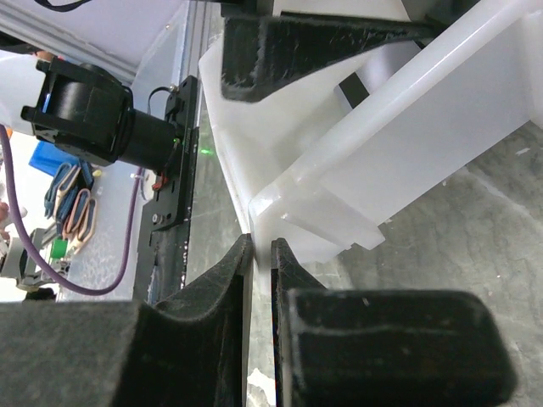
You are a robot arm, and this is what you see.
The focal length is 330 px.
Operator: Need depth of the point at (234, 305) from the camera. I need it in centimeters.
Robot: 8.9 centimetres
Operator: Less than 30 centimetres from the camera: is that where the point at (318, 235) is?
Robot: yes
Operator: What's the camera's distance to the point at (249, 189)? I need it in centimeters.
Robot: 15.6 centimetres
